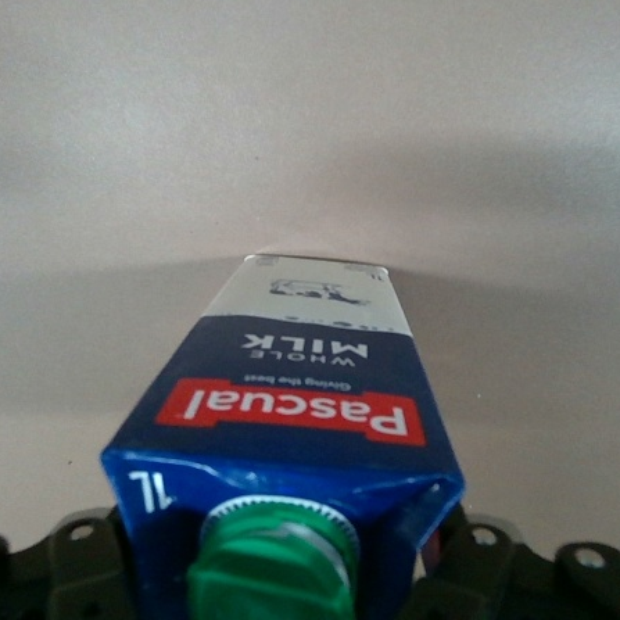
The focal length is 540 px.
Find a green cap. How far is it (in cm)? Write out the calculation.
Location: (279, 556)
Opposite edges: (199, 557), (357, 557)
Span in pixels = 357 - 199 = 158 px
True span: about 3.0 cm
Distance from the camera = focal length * true span / span in pixels = 540 * 3.0 / 158 = 10.3 cm
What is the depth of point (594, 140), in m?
0.266
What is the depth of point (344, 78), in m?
0.259
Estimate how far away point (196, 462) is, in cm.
10.3
